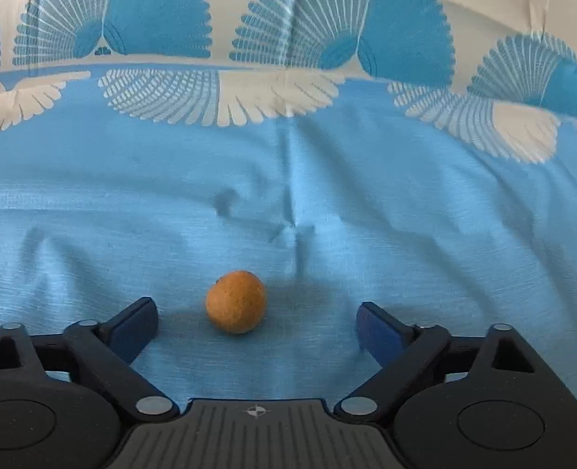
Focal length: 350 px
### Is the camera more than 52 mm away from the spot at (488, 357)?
yes

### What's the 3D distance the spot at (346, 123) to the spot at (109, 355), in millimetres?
254 mm

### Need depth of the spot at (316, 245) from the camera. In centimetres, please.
17.7 cm

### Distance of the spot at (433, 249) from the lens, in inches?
7.1 in

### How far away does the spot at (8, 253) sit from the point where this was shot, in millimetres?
150 mm

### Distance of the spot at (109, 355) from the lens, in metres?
0.070 m

